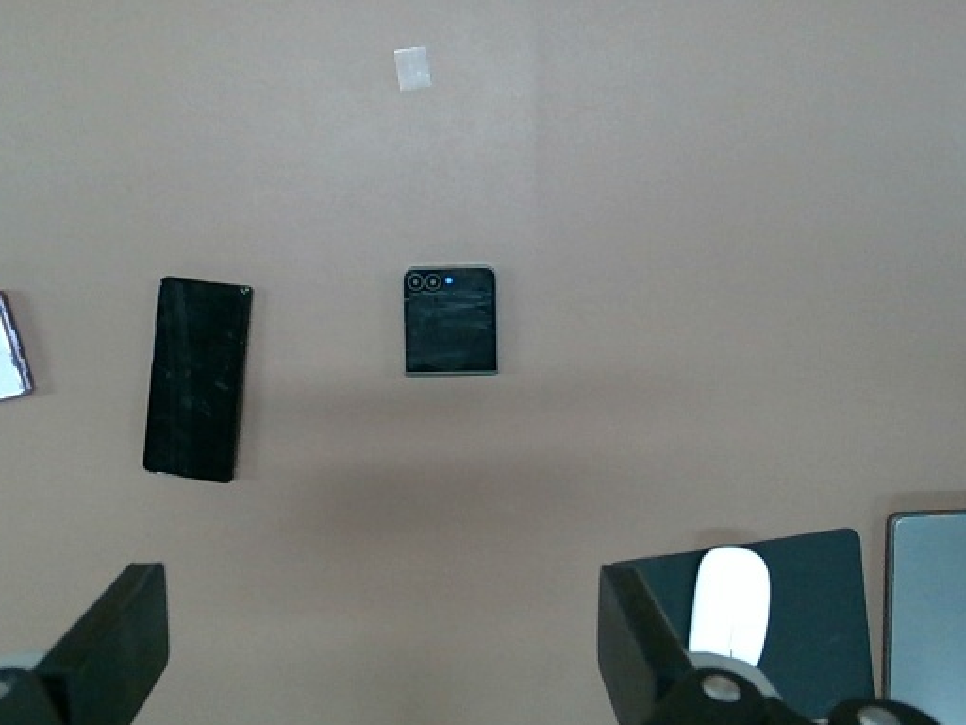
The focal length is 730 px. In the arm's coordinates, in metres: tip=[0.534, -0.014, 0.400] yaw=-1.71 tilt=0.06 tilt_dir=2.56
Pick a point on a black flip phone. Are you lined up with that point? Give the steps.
Black flip phone: at (448, 299)
Where the gripper would land: (431, 311)
Offset right in the image ≈ 0.013 m
Offset up in the image ≈ 0.009 m
Image right, in the arm's axes = (cos(yaw), sin(yaw)) = (cos(-1.71), sin(-1.71)) = (-0.139, -0.990)
Image up, in the arm's axes = (-sin(yaw), cos(yaw)) = (0.990, -0.139)
Move = offset right × image right + offset up × image up = 0.013 × (-0.139, -0.990) + 0.009 × (0.990, -0.139) = (0.007, -0.014) m
Target = tip + move = (0.534, -0.014) + (0.007, -0.014) = (0.541, -0.028) m
Length of the move = √(0.007² + (-0.014)²) = 0.016 m
Lined up (within 0.02 m)? 0.016 < 0.02, so yes
